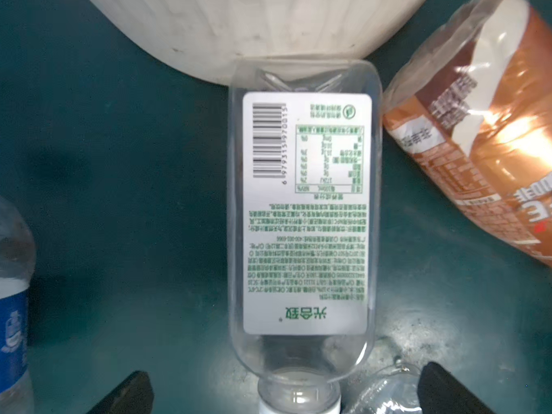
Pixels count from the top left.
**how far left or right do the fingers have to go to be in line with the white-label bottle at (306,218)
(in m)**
0.012 metres right

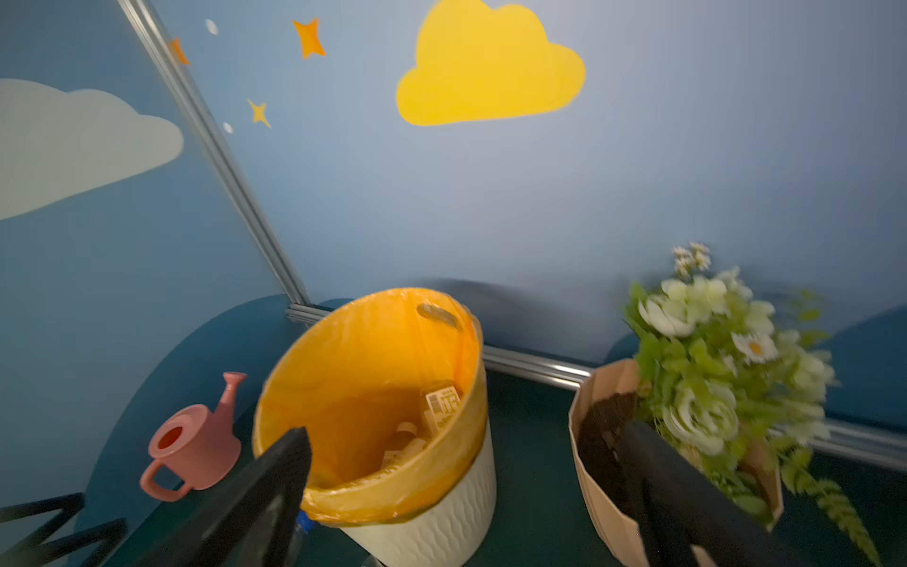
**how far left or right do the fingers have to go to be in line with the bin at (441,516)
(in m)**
0.012 metres left

